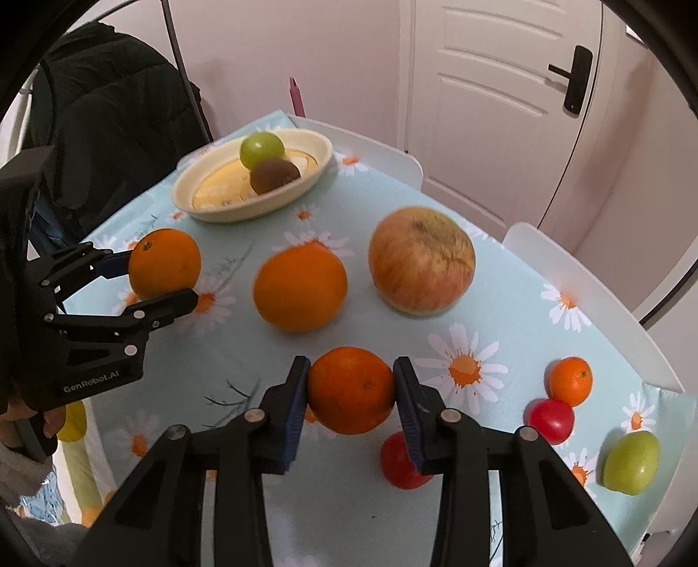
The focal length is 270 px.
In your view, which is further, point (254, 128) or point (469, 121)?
point (469, 121)

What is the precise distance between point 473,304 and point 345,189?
0.179 metres

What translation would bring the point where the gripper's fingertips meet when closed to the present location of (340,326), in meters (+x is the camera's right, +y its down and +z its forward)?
(-0.008, -0.017, 0.054)

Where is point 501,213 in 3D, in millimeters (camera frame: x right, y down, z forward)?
(680, -376, 1025)

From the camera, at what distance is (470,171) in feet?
3.334

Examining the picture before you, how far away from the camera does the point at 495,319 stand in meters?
0.180

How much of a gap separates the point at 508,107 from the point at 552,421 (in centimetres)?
106.7

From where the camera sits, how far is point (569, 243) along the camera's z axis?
2.636ft

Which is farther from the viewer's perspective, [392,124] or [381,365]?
[392,124]

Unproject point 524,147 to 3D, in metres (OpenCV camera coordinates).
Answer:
(0.662, -0.569, 0.738)

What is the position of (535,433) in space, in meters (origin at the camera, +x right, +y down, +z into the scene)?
(0.059, 0.043, 0.062)

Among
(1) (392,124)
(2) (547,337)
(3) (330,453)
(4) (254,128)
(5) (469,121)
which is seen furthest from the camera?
(1) (392,124)

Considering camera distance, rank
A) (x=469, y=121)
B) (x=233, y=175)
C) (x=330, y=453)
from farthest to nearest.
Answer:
(x=469, y=121), (x=233, y=175), (x=330, y=453)

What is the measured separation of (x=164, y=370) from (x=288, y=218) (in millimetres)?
180

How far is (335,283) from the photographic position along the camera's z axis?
0.156 meters

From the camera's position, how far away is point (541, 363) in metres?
0.157

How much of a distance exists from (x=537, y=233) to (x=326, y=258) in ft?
0.584

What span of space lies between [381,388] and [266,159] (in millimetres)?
253

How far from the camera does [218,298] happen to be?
0.658 ft

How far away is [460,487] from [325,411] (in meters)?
0.064

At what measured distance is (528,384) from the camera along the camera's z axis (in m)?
0.150

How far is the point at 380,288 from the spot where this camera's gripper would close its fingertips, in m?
0.060

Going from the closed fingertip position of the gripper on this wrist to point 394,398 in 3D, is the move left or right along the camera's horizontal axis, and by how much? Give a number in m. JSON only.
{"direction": "right", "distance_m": 0.018}

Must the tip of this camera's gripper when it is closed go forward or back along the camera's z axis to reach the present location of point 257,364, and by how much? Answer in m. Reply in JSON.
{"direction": "forward", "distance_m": 0.039}

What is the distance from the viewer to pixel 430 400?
3.44 inches

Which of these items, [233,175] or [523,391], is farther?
[233,175]

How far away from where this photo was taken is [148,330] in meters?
0.117
